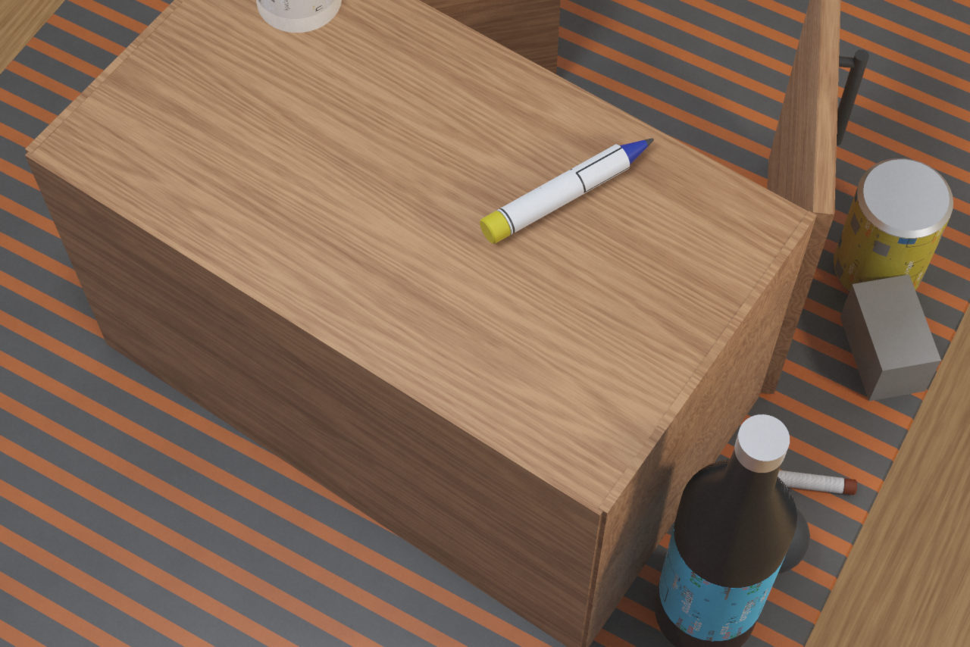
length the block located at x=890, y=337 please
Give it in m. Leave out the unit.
0.093

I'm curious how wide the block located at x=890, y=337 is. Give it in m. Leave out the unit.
0.064

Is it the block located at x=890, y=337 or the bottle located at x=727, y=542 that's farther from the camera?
block

